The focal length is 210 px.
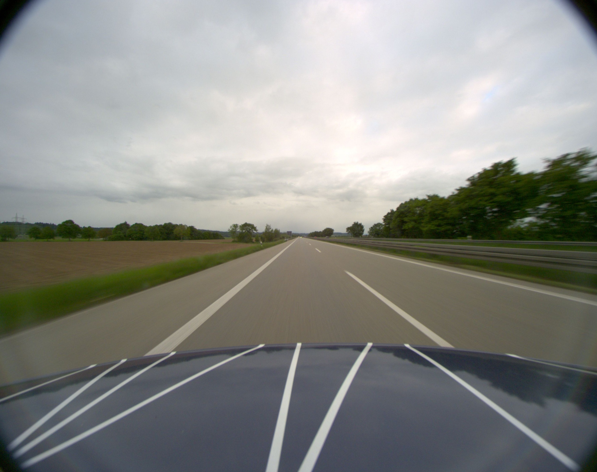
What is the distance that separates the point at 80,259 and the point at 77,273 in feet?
63.1

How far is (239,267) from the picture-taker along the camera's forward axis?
12.0 meters

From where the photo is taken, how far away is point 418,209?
158 feet

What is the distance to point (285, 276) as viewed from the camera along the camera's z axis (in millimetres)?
8818

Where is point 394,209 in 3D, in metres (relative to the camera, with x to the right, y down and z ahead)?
(30.13, -9.09, 66.42)

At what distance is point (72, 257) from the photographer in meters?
38.8

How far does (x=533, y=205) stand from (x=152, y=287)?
3672cm

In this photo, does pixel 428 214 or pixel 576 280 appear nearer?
pixel 576 280

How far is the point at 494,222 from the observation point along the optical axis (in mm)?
30040

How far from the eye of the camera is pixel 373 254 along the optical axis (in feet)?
55.8

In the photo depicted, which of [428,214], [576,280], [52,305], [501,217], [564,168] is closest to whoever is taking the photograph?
[52,305]

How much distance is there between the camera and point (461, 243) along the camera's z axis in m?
29.9

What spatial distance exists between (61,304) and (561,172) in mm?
36884

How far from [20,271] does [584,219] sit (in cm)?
6213

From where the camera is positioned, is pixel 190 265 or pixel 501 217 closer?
pixel 190 265

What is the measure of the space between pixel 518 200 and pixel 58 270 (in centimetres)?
5777

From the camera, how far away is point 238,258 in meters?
16.9

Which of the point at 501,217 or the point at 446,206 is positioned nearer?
the point at 501,217

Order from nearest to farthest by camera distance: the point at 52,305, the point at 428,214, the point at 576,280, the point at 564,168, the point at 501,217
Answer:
the point at 52,305 < the point at 576,280 < the point at 564,168 < the point at 501,217 < the point at 428,214

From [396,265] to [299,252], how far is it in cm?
1048

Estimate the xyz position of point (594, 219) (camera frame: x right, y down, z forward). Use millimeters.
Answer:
(30295, -1980, 21549)

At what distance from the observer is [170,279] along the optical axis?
26.5 feet

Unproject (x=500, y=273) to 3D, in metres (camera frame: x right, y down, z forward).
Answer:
(7.63, 1.32, 7.98)
